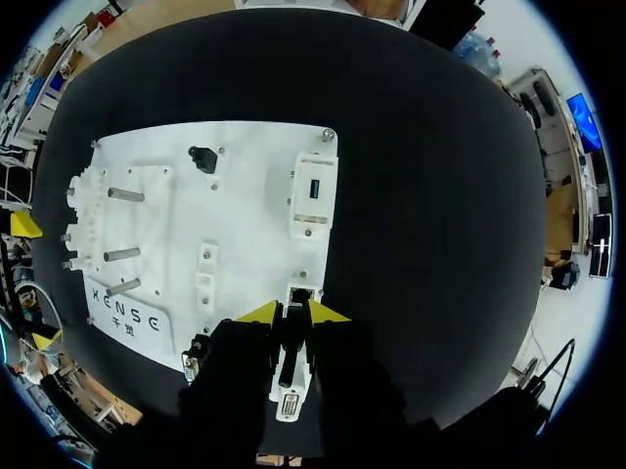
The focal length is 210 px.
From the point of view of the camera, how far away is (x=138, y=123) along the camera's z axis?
15.4cm

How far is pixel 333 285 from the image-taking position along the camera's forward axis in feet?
0.536

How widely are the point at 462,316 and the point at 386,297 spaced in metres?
0.113

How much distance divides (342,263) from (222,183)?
0.378 ft

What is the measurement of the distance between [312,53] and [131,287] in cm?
28.8

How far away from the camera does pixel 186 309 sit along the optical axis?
0.153 metres

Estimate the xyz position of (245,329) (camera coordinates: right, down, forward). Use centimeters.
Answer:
(-2.2, 3.9, 7.1)

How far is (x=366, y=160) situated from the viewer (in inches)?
6.42

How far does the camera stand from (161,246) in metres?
0.150

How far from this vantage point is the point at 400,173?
0.164 metres

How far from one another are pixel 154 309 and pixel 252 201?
0.145 meters

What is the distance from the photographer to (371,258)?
165mm

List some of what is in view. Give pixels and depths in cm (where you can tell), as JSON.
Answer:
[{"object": "larger white block", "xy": [313, 191], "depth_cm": 13.3}, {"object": "short black peg", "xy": [203, 157], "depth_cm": 11.7}, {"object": "small white socket", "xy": [301, 291], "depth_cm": 14.0}, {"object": "Ethernet cable", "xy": [289, 346]}]

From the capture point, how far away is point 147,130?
0.490ft

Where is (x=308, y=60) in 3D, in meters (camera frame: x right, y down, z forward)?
(0.006, -0.172, 0.158)
